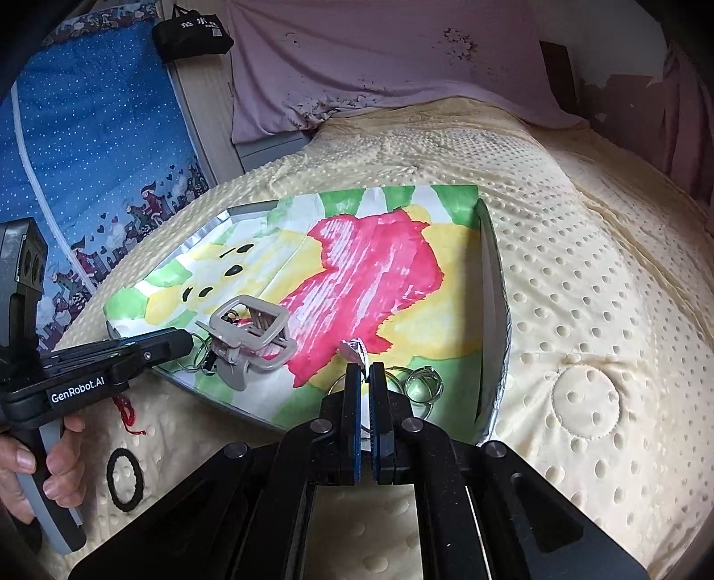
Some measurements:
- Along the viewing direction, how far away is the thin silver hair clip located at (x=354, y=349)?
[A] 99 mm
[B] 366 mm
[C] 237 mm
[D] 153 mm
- [D] 153 mm
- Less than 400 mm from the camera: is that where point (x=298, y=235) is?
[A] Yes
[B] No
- [A] Yes
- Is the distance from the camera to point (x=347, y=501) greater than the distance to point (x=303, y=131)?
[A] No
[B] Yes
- [A] No
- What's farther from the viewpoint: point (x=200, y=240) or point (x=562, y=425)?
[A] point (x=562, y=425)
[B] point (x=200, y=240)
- [B] point (x=200, y=240)
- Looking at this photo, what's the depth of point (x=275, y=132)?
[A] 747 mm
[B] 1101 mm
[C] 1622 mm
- [B] 1101 mm
